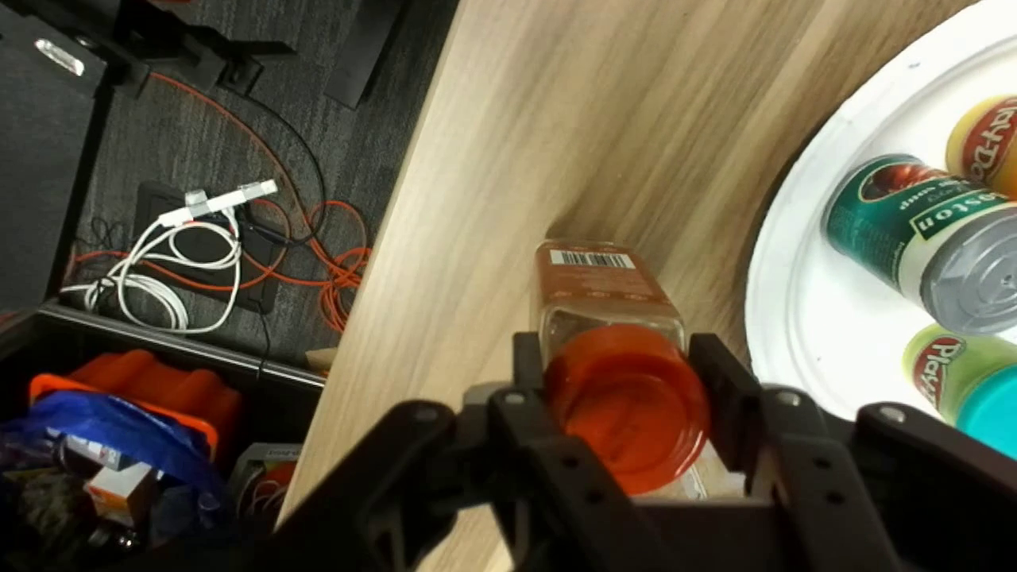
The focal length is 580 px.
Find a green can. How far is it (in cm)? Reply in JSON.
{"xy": [916, 221], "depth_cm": 19.6}
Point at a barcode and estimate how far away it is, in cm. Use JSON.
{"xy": [562, 257], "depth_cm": 21.4}
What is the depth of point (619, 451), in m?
0.15
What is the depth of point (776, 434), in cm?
10.7
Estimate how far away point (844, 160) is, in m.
0.21
